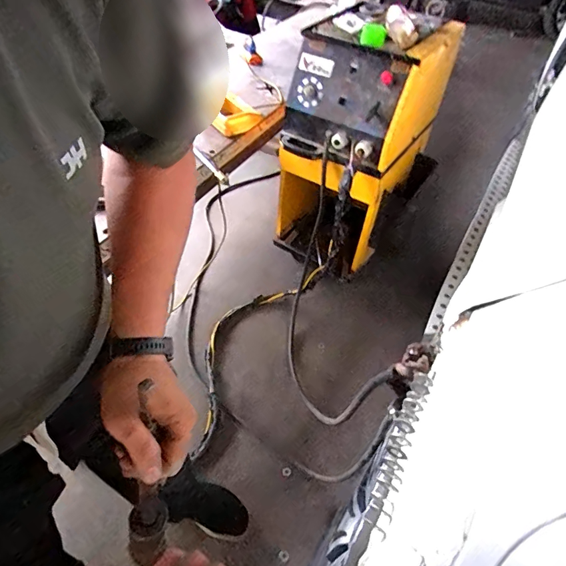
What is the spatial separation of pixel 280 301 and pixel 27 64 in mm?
1487

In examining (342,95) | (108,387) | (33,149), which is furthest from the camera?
(342,95)

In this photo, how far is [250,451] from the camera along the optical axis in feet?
4.202

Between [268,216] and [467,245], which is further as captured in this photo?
[268,216]

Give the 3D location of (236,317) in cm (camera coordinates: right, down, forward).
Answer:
(-18.6, 13.9, 162.1)

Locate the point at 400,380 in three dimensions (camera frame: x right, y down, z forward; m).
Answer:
(0.196, 0.163, 0.684)

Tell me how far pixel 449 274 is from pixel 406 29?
783 millimetres

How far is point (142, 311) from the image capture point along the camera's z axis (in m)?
0.389

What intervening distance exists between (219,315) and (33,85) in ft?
4.651

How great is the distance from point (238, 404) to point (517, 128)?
219.7 cm

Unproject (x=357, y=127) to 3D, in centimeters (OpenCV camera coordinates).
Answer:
(23.2, -48.2, 126.8)

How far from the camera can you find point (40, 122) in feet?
0.698

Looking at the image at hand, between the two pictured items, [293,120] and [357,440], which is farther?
[293,120]

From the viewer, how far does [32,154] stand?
217 mm

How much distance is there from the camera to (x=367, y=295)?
1.610m

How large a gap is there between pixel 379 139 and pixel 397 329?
2.236 feet

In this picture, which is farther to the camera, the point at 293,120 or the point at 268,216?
the point at 268,216

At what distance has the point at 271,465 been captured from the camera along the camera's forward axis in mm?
1248

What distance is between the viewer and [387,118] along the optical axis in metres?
1.228

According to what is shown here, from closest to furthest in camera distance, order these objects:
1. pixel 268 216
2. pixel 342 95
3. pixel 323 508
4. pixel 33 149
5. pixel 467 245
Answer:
pixel 33 149 < pixel 323 508 < pixel 342 95 < pixel 467 245 < pixel 268 216

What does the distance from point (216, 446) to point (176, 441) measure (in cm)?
99.7

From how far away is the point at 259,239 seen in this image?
1836mm

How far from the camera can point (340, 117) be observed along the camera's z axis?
50.66 inches
